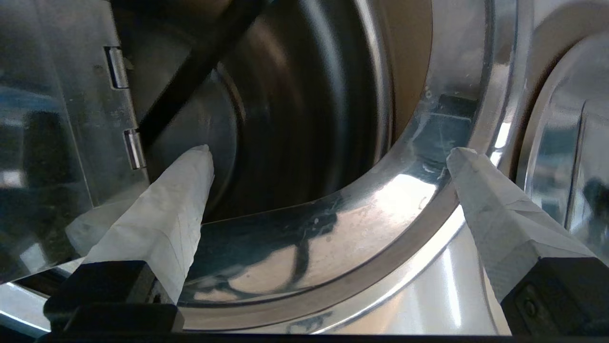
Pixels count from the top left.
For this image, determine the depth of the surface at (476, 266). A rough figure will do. 0.19m
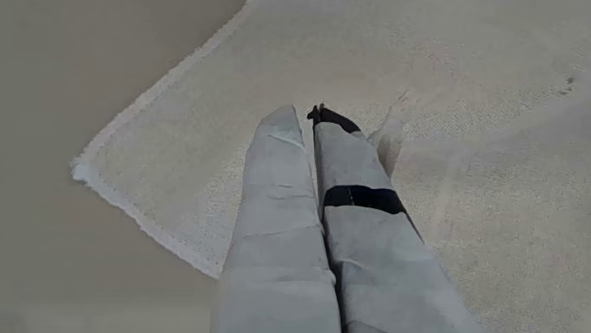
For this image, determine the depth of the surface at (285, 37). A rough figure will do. 0.21m
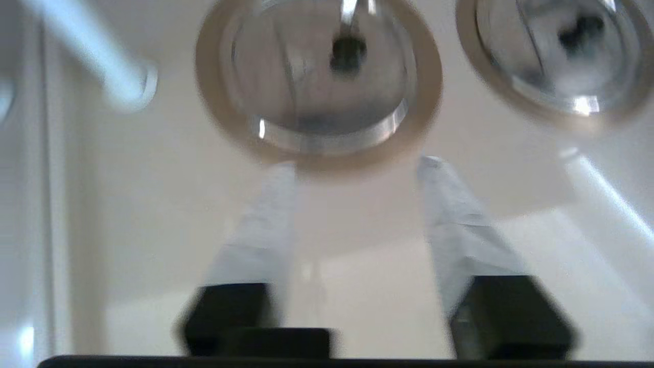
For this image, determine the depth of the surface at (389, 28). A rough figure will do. 0.45m
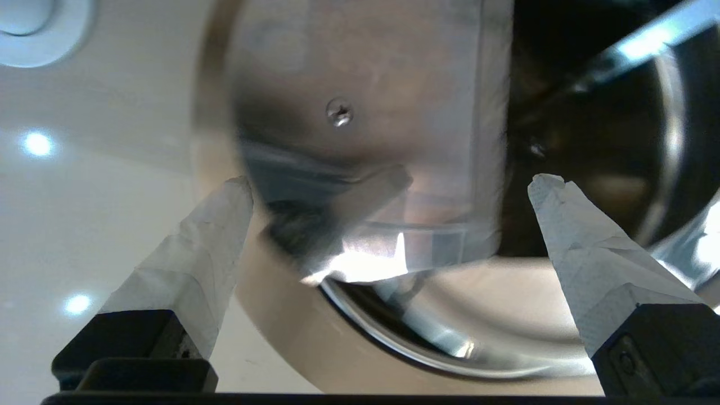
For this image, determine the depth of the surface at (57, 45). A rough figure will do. 0.16m
